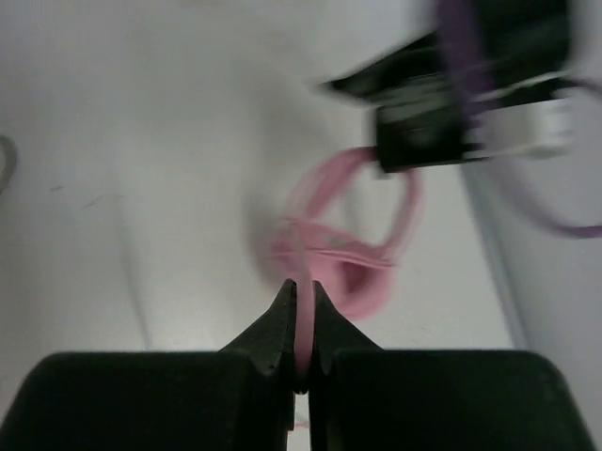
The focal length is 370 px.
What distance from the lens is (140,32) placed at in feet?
1.501

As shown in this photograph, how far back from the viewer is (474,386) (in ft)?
0.104

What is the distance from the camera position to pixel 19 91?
0.393 m

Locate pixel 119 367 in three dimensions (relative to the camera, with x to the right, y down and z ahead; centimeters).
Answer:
(-1.7, 1.3, 3.3)

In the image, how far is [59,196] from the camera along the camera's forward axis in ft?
1.295

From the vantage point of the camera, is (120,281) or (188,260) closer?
(120,281)

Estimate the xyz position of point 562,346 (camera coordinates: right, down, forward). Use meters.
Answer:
(0.458, 0.212, 0.654)

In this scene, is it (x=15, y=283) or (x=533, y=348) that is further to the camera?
(x=533, y=348)

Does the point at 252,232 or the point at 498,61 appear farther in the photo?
the point at 252,232

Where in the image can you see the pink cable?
(303, 315)

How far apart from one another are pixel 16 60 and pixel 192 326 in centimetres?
34.9

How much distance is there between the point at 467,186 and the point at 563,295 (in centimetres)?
24.9

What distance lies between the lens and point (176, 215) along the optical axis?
1.458ft

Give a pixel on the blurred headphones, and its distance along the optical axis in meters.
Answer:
[348, 255], 0.408 meters

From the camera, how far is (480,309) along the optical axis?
63.6 centimetres

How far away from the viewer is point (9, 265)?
368 mm

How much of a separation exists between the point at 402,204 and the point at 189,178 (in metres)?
0.330

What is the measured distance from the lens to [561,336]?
0.651 m

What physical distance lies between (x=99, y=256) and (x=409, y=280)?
1.413 ft
